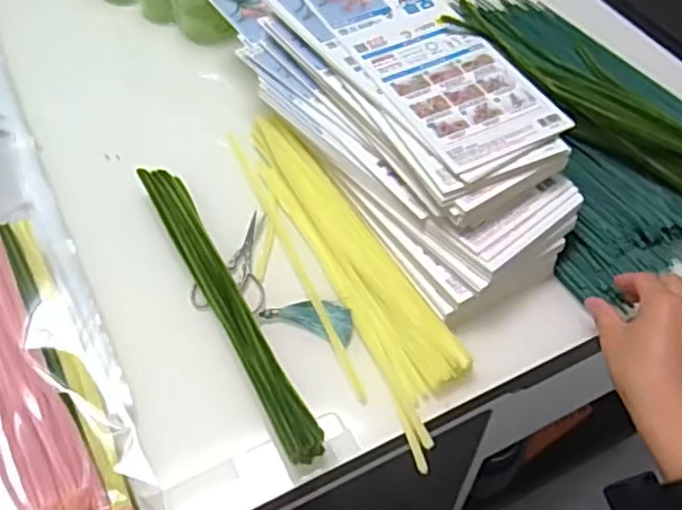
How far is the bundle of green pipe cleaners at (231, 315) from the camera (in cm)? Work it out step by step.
Edge pixels: (158, 170), (312, 459)
Real size ≈ 25.5 cm
Size in pixels = √((312 − 158)² + (459 − 170)²) = 327 px
Focal length ≈ 690 px
Distance from the camera = focal length × real size ÷ size in pixels = 690 × 25.5 ÷ 327 = 53.8 cm
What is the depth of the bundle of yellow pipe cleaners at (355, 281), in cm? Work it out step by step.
Edge pixels: (256, 119), (425, 472)
Real size ≈ 32.0 cm
Size in pixels = √((425 − 256)² + (472 − 119)²) = 391 px
Distance from the camera = focal length × real size ÷ size in pixels = 690 × 32.0 ÷ 391 = 56.5 cm
